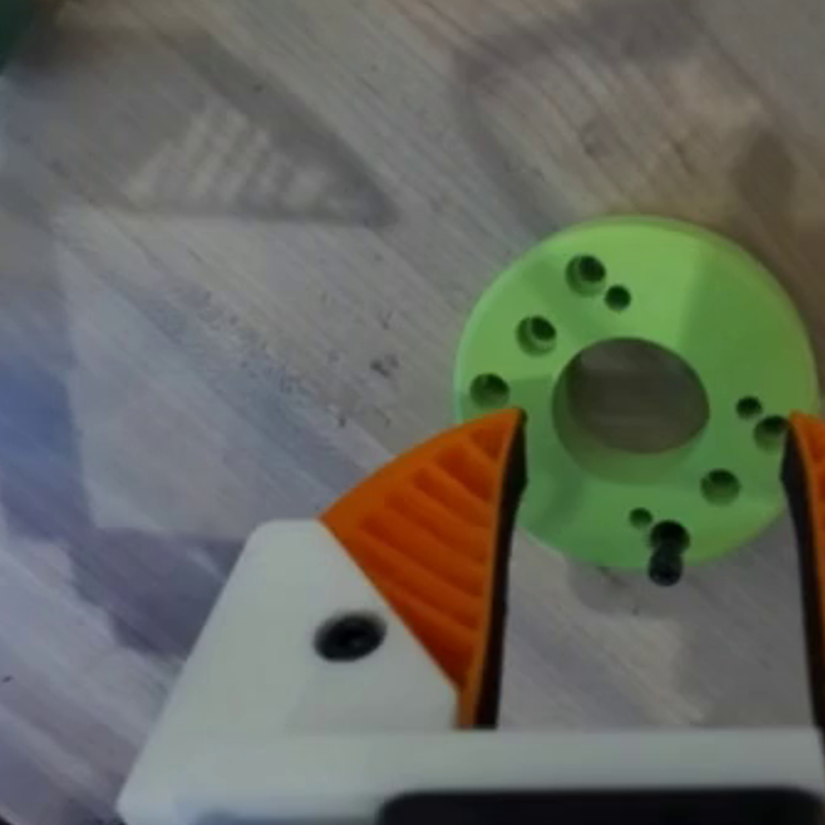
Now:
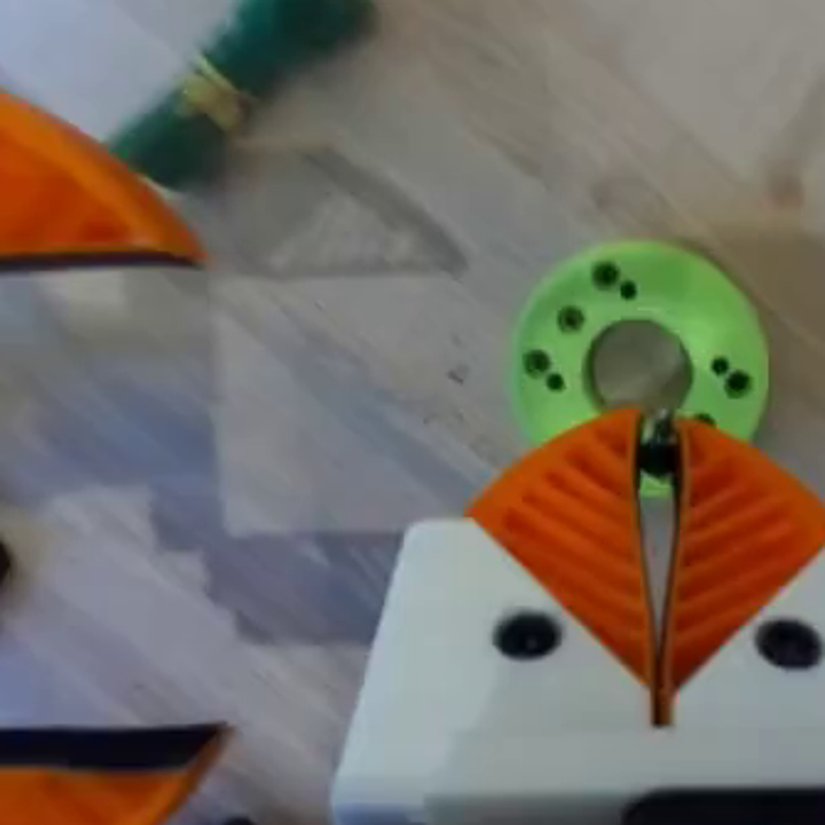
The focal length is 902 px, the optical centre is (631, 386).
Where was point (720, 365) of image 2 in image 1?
[748, 406]
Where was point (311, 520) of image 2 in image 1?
[198, 522]
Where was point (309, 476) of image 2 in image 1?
[192, 471]
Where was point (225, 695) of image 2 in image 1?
[108, 701]
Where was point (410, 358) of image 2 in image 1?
[320, 337]
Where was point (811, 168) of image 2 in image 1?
out of view
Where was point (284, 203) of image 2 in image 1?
[140, 105]
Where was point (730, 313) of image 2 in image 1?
[766, 340]
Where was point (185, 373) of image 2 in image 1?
[26, 325]
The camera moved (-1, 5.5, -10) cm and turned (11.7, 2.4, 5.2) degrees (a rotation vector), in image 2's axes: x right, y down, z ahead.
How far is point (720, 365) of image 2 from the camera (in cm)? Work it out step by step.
Same point in image 1: (748, 406)
Lens distortion: small
With the camera's turn undone = (748, 406) rotated by (-11.7, -2.4, -5.2) degrees = (722, 584)
Disparity in y = 584 - 365 = 219 px
Pixels from centre = 584 - 386 = 198 px
Depth = (focal length * move down - pixels from centre * move ahead) / disparity = (902 * 5.5 - 198 * (-10)) / 219 = (4961 - (-1980)) / 219 = 6941 / 219 = 31.7 cm
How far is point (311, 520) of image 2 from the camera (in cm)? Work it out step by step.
Same point in image 1: (198, 522)
Lens distortion: small
With the camera's turn undone = (198, 522) rotated by (-11.7, -2.4, -5.2) degrees = (147, 769)
Disparity in y = 769 - 520 = 249 px
Pixels from centre = 769 - 386 = 383 px
Depth = (focal length * move down - pixels from centre * move ahead) / disparity = (902 * 5.5 - 383 * (-10)) / 249 = (4961 - (-3830)) / 249 = 8791 / 249 = 35.3 cm
